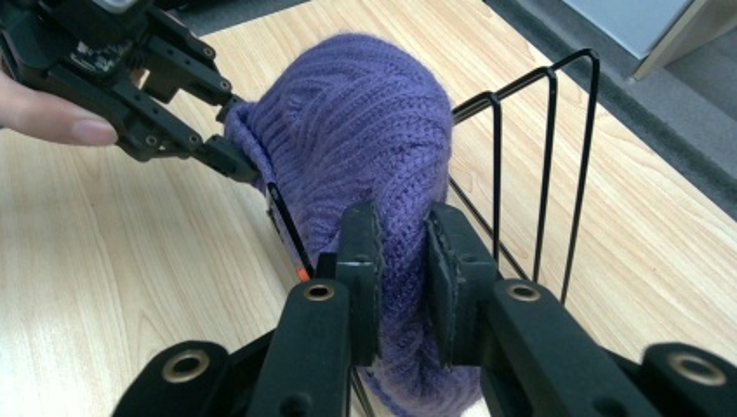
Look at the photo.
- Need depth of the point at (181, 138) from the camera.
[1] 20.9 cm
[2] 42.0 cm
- [1]
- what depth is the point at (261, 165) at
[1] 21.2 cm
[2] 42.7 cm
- [1]
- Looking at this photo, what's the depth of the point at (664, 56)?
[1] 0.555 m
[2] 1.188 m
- [2]
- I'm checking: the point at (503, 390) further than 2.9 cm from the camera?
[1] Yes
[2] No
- [1]
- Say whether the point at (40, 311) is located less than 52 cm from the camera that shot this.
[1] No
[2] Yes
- [2]
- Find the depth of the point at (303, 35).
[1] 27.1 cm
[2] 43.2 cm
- [2]
